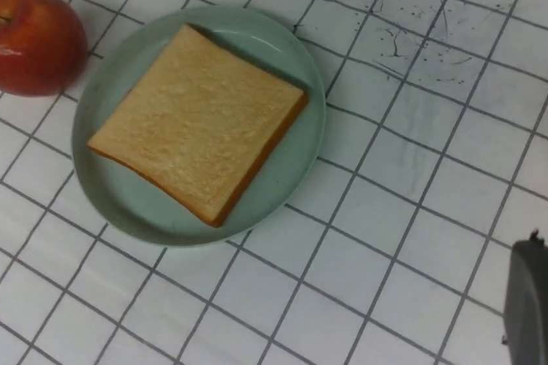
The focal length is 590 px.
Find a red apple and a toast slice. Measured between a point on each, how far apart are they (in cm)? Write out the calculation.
Red apple: at (27, 38), depth ~ 41.7 cm
Toast slice: at (195, 128), depth ~ 40.6 cm
Gap in the image plane ~ 13.5 cm
Depth gap = 41.7 - 40.6 = 1.1 cm
Straight-line distance = sqrt(gap in the image plane**2 + depth gap**2) = sqrt(13.5**2 + 1.1**2) = 13.5 cm
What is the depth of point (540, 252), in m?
0.102
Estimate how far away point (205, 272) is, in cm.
40.0
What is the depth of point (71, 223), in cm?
42.9
